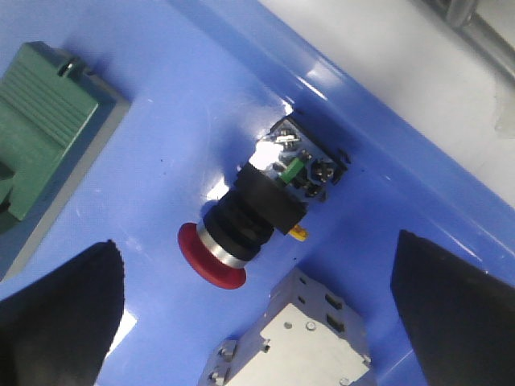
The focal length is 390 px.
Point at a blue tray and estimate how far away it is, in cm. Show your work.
Pixel: (210, 71)
Opposite edges: (75, 193), (492, 193)
Span in pixels = 492 - 75 = 417 px
Actual span ≈ 19.9 cm
Depth = focal length × actual span / span in pixels = 390 × 19.9 / 417 = 18.6 cm
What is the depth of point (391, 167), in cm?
17.0
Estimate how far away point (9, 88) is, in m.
0.176
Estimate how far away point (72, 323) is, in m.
0.081
